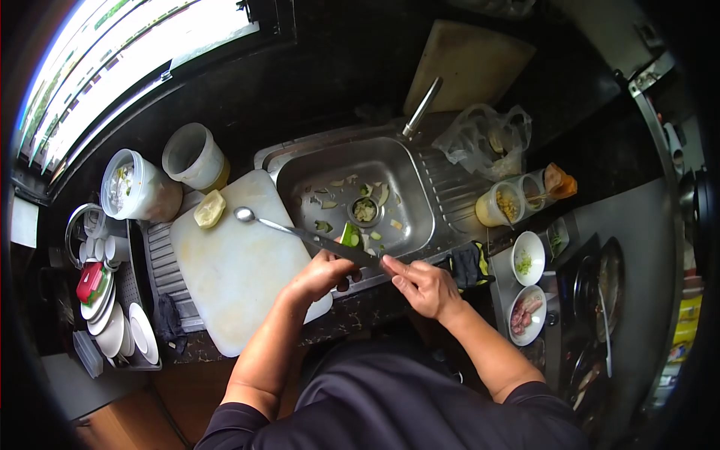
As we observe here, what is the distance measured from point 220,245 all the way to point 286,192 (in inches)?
11.88

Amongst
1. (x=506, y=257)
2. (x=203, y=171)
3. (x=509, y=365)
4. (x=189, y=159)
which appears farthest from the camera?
(x=506, y=257)

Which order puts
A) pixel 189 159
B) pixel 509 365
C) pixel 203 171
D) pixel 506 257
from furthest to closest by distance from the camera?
1. pixel 506 257
2. pixel 189 159
3. pixel 203 171
4. pixel 509 365

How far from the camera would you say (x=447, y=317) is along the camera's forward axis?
1.222 feet

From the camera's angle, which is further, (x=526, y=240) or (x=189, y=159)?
(x=526, y=240)

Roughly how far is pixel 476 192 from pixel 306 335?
638 mm

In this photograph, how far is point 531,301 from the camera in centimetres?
51.9

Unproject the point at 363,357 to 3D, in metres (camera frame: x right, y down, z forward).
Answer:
(0.005, 0.240, 0.365)

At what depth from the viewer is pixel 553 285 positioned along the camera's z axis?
479mm

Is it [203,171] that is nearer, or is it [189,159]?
[203,171]

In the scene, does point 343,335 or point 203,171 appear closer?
point 203,171

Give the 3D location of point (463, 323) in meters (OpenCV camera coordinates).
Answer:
(0.184, 0.178, 0.355)

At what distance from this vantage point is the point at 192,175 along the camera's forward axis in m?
0.41

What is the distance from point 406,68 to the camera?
49.5 cm

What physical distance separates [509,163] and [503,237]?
23.1 centimetres

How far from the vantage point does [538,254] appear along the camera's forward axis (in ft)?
1.79

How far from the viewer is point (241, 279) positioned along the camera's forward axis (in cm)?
48.9

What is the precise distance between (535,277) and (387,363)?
52.5cm

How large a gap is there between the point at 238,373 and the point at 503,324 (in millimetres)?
680

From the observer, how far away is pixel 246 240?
1.665 feet

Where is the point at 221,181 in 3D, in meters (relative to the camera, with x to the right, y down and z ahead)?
(-0.372, -0.113, 0.523)

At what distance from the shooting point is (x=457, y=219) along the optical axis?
2.101ft

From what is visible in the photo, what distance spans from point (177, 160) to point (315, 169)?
455mm
